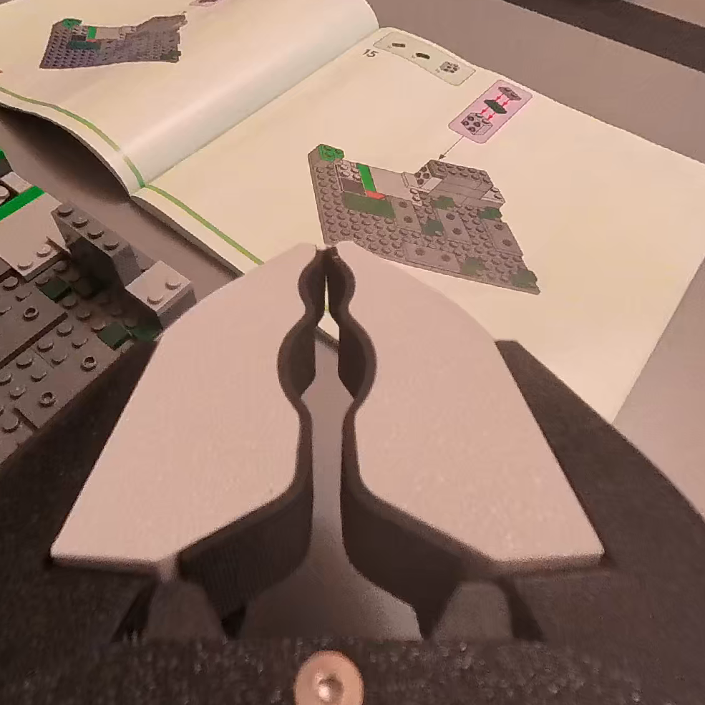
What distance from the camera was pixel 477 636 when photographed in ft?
0.20

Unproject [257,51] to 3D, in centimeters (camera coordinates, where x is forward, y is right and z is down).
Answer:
(26.5, -4.7, -14.8)

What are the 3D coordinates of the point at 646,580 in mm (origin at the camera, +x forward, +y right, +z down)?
(67, 31, 24)

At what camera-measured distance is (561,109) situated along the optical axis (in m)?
0.28

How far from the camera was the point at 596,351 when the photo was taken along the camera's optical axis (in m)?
0.20

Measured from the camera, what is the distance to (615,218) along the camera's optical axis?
238 mm

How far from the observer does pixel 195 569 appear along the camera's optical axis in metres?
0.07

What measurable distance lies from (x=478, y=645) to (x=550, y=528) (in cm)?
1.9

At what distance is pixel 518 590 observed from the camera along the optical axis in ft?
0.21

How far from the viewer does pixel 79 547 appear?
0.07 metres

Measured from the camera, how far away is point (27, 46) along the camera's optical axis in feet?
0.96

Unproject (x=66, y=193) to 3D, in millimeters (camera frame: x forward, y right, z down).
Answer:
(236, -124, -69)

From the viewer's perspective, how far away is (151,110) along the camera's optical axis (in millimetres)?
236
